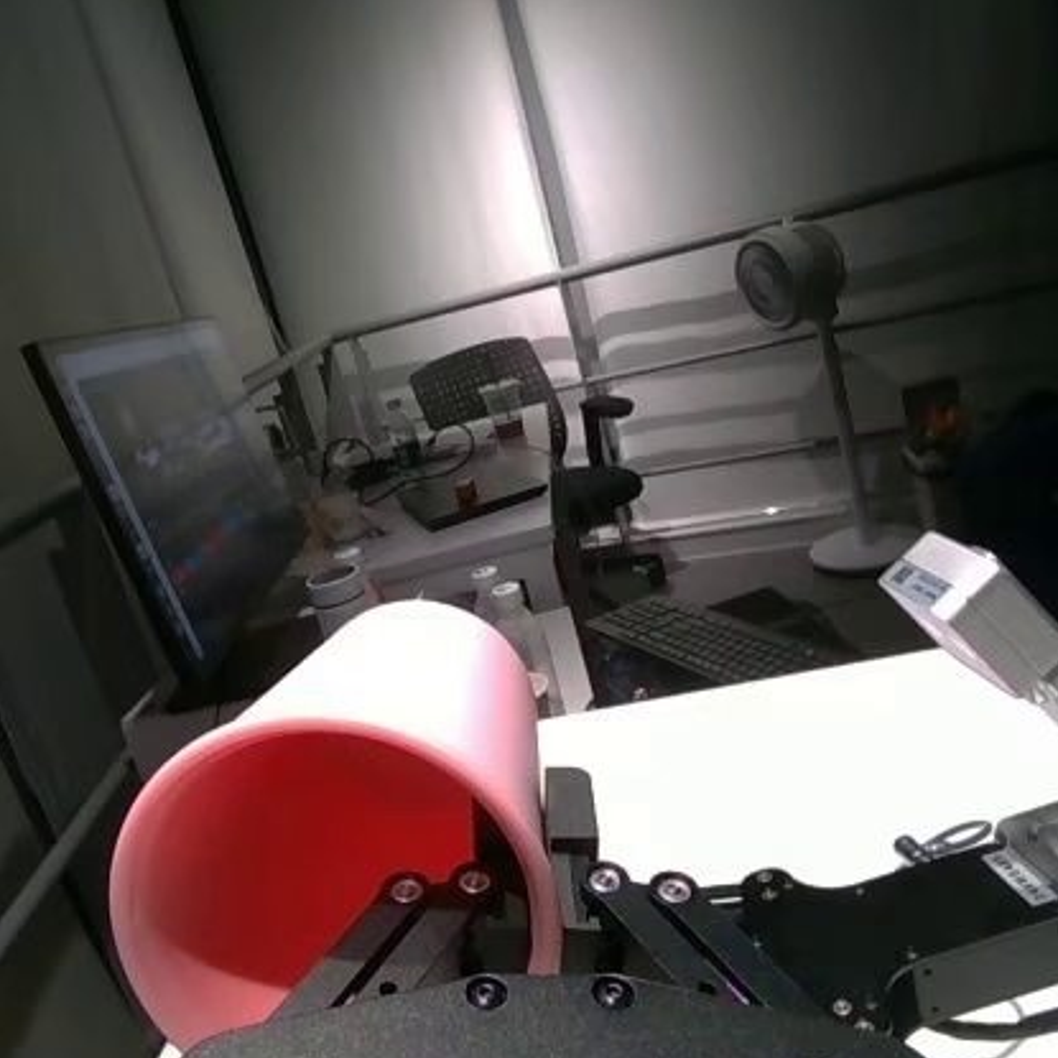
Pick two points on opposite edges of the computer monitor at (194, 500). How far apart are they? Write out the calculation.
Physical span: about 35.8 cm
Endpoints: (116, 332), (249, 616)
Apparent span = sqrt((249 - 116)^2 + (616 - 332)^2) = 314 px
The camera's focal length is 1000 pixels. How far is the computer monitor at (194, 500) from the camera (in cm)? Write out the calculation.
Depth = focal length * physical span / apparent span = 1000 * 35.8 / 314 = 114.0 cm
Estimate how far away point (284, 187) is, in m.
3.144
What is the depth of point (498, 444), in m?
2.212
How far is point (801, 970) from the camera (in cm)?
31.3
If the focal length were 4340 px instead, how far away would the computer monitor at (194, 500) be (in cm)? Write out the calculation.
Depth = focal length * physical span / apparent span = 4340 * 35.8 / 314 = 494.8 cm
